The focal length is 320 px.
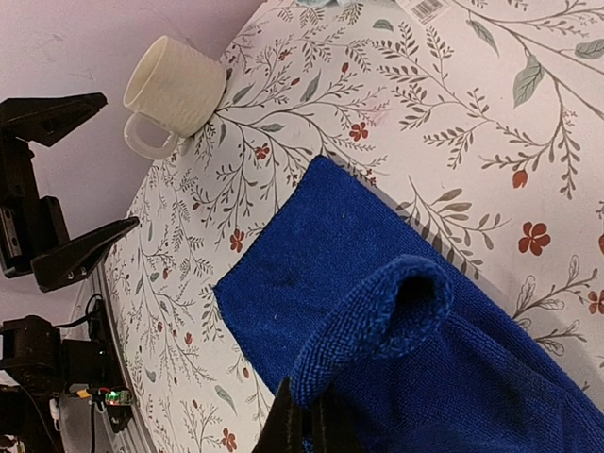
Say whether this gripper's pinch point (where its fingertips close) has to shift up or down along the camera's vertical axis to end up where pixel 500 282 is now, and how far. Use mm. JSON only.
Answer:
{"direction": "up", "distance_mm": 24}

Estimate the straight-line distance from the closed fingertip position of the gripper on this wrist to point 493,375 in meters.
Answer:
0.088

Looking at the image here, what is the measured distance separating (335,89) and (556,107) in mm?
155

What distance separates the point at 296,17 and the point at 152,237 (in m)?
0.295

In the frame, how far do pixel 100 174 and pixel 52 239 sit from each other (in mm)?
272

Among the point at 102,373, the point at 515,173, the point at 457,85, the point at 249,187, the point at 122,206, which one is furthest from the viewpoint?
the point at 122,206

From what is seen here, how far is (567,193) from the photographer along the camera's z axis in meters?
0.119

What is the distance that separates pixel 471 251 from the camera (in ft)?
0.477

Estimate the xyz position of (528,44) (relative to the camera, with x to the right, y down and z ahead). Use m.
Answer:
(0.137, -0.109, 0.142)

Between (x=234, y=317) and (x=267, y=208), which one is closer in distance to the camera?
(x=234, y=317)

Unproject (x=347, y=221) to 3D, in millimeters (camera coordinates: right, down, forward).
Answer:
(26, -2, 191)

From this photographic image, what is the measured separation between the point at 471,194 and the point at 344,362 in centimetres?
11.6

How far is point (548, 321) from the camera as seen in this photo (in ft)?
0.372

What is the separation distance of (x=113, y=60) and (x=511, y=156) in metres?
0.461

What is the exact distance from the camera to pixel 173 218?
32.9 cm

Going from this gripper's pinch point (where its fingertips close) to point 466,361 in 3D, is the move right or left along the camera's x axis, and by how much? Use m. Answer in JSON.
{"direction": "right", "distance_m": 0.075}

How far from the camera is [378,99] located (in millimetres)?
202

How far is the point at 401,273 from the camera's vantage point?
88mm

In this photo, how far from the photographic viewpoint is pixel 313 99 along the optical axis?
9.46 inches

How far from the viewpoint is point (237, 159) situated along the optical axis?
0.281m

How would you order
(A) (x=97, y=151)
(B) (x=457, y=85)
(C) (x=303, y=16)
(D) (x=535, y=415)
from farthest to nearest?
(A) (x=97, y=151), (C) (x=303, y=16), (B) (x=457, y=85), (D) (x=535, y=415)

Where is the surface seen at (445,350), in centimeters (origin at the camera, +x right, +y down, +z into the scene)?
(6.8, 6.1, 13.6)

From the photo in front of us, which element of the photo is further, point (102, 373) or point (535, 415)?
point (102, 373)

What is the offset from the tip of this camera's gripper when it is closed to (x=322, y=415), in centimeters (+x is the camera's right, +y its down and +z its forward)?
(0.3, -0.6, -2.5)

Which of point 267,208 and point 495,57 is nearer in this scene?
point 495,57

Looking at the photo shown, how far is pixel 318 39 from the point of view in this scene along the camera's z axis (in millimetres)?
257

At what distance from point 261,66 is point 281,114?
83 millimetres
